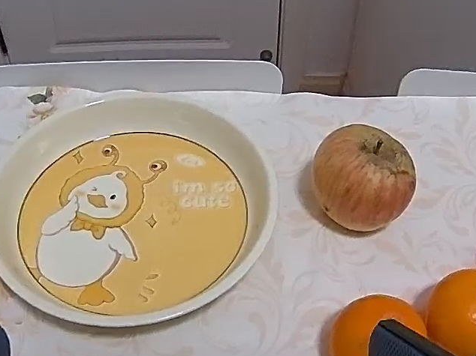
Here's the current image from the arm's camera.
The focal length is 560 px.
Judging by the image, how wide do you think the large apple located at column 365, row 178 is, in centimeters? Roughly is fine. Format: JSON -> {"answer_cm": 7}
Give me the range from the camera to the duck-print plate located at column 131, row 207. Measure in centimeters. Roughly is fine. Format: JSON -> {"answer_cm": 40}
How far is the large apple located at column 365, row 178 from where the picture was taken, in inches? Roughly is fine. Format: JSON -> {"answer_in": 13}
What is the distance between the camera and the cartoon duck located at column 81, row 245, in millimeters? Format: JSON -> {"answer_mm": 380}
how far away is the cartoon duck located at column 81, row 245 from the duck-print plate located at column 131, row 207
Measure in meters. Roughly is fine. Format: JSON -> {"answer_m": 0.05}
